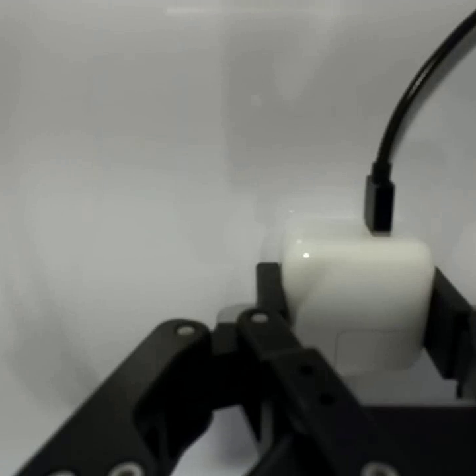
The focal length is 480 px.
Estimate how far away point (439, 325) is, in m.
0.14
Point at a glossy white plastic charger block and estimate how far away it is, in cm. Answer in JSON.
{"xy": [357, 275], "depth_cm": 14.4}
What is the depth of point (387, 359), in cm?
15.4
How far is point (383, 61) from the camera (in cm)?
15.3
